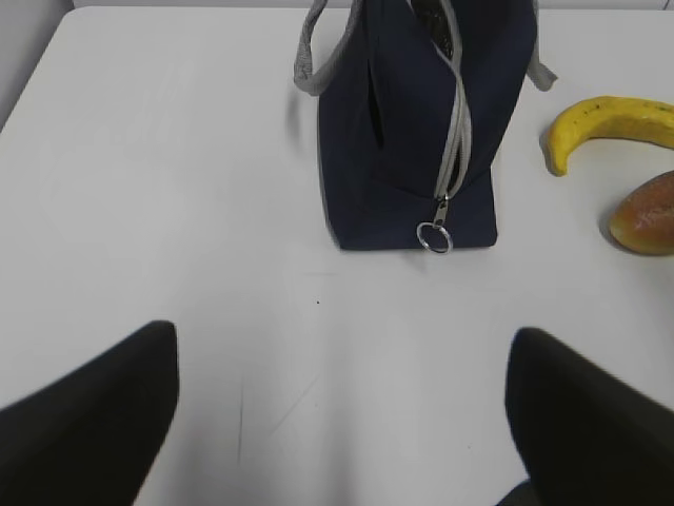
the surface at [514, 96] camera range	34.5 cm
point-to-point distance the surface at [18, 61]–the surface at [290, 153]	34.8 cm
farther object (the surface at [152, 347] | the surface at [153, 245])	the surface at [153, 245]
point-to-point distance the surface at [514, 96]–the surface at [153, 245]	30.8 cm
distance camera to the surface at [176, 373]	12.0 cm
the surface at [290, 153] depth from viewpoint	52.2 cm
